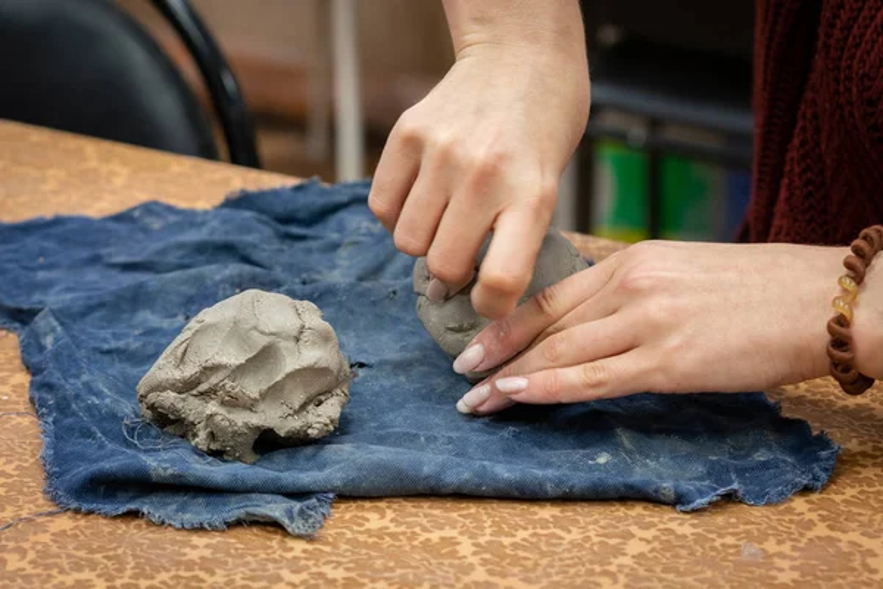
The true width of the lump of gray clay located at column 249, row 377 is 10 centimetres.
